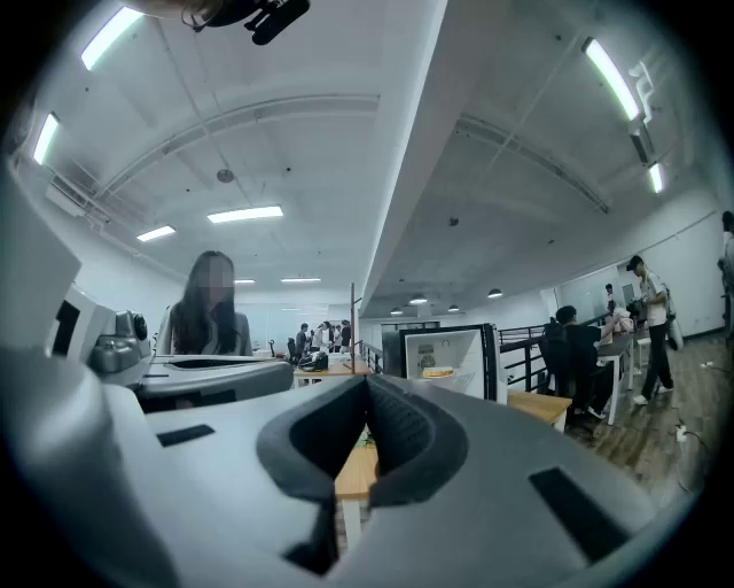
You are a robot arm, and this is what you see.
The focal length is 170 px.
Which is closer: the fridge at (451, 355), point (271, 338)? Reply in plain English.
Pretty sure it's the fridge at (451, 355).
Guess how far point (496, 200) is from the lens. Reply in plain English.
Somewhere near 2.40 meters.
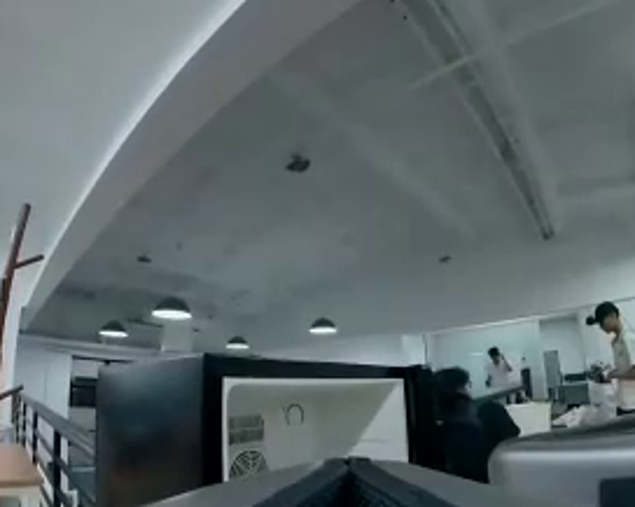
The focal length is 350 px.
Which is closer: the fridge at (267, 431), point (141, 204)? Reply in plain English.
Pretty sure it's the fridge at (267, 431).
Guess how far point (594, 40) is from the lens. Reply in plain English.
Somewhere near 1.93 meters.
